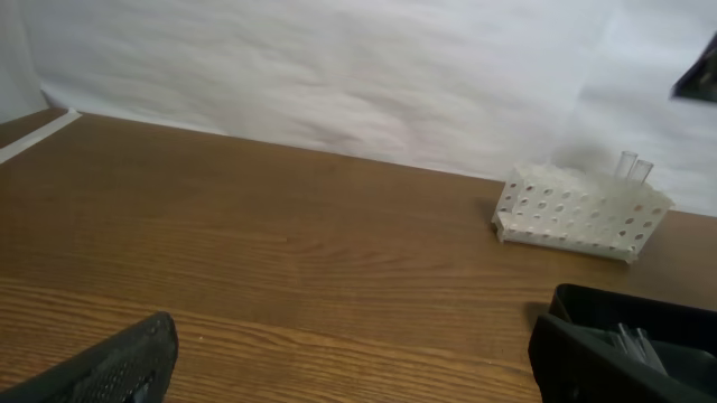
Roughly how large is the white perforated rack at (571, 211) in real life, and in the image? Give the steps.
True span: about 18.8 cm
Opposite edges: (500, 199), (657, 224)
Span in pixels = sqrt((657 - 500)^2 + (224 - 199)^2) = 159 px
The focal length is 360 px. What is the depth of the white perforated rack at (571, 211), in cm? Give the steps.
Depth = focal length * true span / span in pixels = 360 * 18.8 / 159 = 42.6 cm
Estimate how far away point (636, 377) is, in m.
0.063
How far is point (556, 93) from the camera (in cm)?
55.7
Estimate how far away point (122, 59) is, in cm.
56.9
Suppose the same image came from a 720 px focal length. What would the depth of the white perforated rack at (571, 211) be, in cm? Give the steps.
Depth = focal length * true span / span in pixels = 720 * 18.8 / 159 = 85.1 cm
